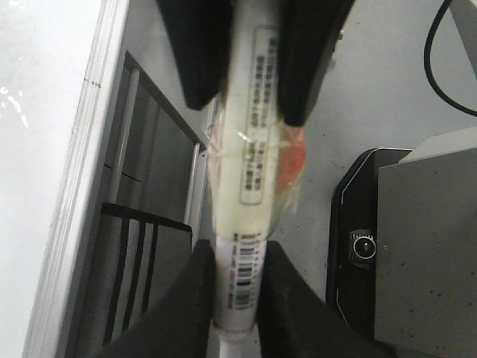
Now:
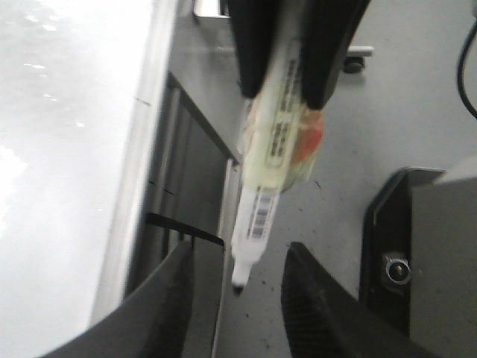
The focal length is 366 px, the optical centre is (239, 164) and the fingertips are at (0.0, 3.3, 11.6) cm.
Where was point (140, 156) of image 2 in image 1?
[88, 143]
